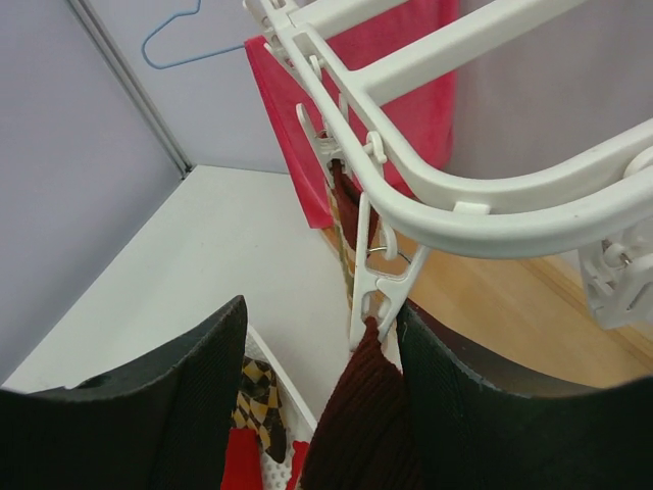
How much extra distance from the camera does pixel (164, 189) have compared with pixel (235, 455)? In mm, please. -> 558 mm
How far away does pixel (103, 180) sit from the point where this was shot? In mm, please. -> 892 mm
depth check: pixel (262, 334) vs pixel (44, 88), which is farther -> pixel (44, 88)
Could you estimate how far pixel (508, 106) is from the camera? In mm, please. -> 591 mm
